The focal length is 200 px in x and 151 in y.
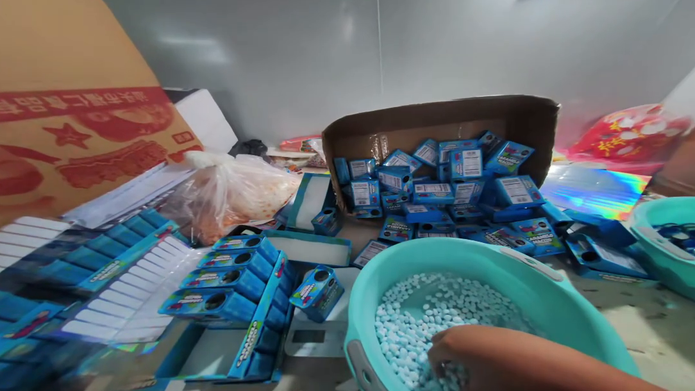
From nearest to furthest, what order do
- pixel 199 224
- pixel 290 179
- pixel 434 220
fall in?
pixel 434 220 → pixel 199 224 → pixel 290 179

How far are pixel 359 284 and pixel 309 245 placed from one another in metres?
0.23

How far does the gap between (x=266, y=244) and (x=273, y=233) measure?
17.0cm

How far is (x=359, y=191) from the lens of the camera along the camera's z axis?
1.852 ft

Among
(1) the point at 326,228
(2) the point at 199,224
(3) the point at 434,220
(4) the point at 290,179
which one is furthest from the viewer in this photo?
(4) the point at 290,179

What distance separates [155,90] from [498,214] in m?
1.00

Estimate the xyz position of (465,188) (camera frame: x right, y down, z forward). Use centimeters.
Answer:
(30.8, -2.3, 51.6)

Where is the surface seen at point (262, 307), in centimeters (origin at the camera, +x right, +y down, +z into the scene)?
(-12.4, 22.0, 28.9)

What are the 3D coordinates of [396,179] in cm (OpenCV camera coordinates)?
(12.4, -5.1, 51.0)

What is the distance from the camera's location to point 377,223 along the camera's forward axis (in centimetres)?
55.5

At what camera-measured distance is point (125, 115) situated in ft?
1.77

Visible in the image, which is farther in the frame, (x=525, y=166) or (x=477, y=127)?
(x=477, y=127)

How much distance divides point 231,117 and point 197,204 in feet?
2.62

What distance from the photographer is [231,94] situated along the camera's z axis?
3.591 ft

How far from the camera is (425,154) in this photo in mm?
598

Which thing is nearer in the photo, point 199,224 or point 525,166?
point 525,166

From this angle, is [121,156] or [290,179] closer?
[121,156]

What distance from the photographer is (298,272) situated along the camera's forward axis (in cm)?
42.5

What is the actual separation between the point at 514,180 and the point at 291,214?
584mm

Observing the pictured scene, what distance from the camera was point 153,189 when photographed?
1.622ft

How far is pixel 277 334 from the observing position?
0.31 meters

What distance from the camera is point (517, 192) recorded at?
0.45 meters

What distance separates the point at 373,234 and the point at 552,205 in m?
0.44
